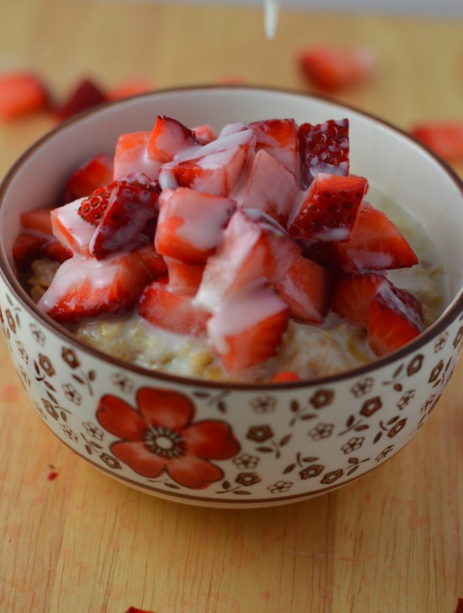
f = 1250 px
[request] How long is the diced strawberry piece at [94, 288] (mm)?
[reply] 28 millimetres
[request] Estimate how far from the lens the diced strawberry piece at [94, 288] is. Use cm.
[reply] 30.8 centimetres
